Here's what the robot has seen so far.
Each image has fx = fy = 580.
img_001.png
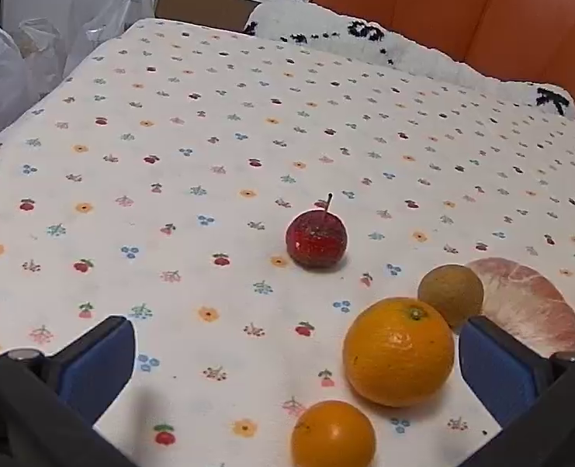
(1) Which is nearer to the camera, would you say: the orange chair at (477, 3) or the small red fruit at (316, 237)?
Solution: The small red fruit
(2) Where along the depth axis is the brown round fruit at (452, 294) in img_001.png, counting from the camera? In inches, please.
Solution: 9.1 in
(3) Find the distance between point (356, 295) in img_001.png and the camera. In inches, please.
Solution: 9.6 in
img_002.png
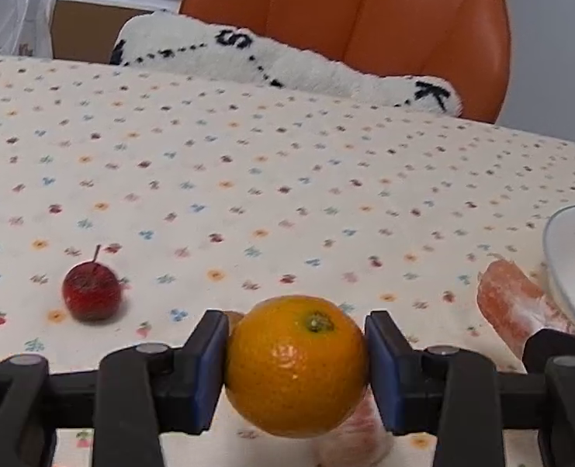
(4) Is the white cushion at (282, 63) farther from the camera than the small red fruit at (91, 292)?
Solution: Yes
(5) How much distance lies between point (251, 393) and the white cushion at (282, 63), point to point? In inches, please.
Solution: 26.0 in
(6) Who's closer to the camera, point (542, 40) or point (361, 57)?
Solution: Point (361, 57)
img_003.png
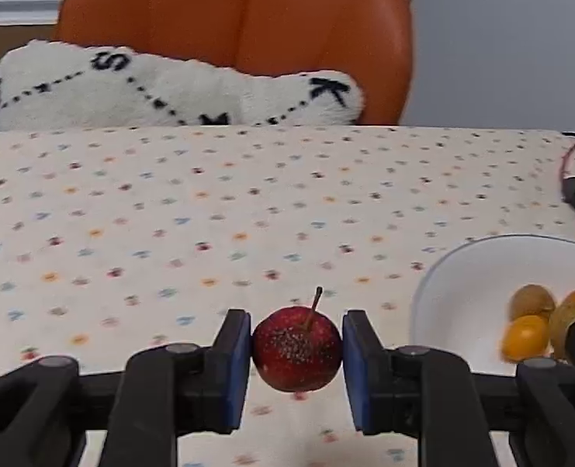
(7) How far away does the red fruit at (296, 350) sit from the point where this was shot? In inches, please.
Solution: 5.7 in
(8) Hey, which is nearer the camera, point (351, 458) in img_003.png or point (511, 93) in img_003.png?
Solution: Point (351, 458) in img_003.png
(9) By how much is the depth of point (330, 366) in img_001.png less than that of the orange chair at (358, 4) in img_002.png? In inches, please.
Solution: 23.6 in
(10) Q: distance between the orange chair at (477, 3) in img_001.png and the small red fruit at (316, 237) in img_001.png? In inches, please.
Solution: 27.9 in
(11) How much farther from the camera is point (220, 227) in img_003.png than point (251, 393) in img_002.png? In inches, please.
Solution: 9.1 in
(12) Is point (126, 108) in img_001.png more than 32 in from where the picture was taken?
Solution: No
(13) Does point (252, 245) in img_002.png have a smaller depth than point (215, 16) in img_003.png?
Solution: Yes
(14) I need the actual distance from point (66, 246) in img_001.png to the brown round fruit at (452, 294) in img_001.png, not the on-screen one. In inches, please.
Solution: 6.3 in
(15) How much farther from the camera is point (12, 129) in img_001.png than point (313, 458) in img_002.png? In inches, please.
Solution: 2.9 in
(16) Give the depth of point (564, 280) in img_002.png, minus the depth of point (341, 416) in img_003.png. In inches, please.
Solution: 2.5 in
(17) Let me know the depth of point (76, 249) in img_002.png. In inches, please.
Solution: 10.7 in
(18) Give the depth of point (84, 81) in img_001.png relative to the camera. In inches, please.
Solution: 13.4 in
